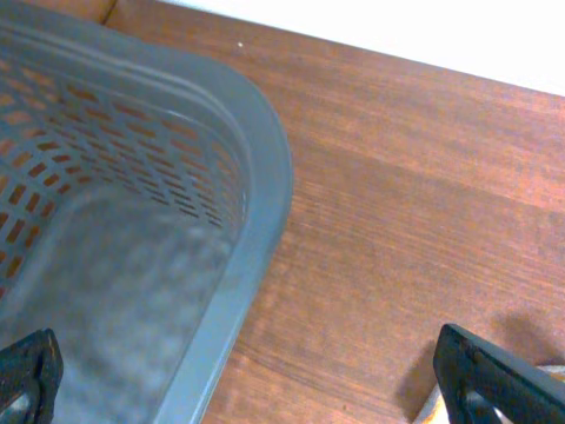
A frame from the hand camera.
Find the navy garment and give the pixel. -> navy garment not found
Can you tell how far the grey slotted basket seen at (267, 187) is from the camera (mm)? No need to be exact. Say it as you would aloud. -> one hundred fifty-seven millimetres
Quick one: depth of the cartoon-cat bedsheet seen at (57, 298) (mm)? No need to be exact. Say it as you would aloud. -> not in the image
